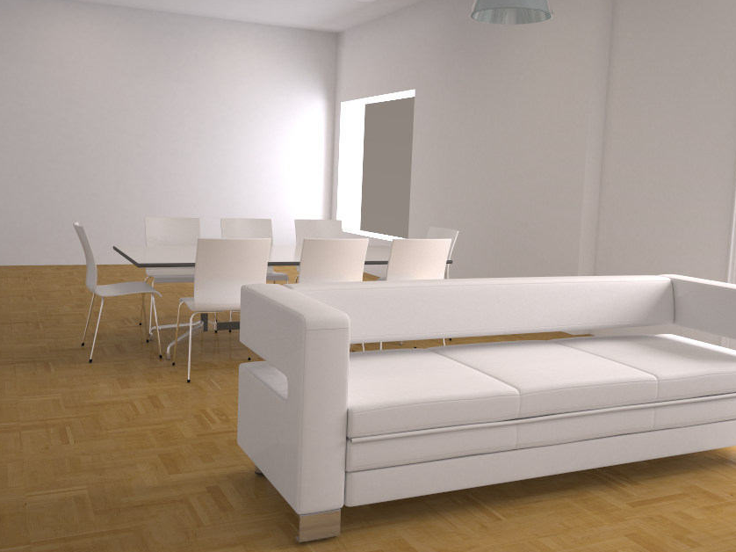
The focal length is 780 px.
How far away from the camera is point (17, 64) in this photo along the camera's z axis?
999cm

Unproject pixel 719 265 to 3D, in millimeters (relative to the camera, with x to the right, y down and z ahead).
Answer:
(2631, -76, 5828)

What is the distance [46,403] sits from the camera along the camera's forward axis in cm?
441

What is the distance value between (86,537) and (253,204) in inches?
353

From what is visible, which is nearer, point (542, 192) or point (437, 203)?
point (542, 192)

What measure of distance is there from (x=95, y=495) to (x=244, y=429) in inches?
25.8

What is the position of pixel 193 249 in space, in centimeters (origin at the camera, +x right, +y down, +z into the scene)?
(-138, -21, 616)

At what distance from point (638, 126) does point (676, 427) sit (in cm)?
363

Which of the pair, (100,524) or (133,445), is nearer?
(100,524)

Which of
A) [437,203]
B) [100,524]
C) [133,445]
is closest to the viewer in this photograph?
[100,524]

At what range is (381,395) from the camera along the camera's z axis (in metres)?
2.96

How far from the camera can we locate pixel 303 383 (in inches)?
108

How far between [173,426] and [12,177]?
7339 mm

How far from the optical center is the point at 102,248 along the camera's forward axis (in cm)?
1074

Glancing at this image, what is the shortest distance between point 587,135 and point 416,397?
4.57m

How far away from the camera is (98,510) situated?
3077 millimetres

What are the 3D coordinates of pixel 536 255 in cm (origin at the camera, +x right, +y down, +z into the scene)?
(163, -20, 752)

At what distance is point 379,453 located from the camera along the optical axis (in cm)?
291

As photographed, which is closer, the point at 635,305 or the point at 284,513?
the point at 284,513

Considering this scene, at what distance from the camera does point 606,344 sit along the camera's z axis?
4076 mm

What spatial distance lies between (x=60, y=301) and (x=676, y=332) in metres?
5.73

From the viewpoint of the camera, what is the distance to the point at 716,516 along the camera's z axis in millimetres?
3255

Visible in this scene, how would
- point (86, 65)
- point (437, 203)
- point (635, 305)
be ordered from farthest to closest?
point (86, 65) > point (437, 203) > point (635, 305)
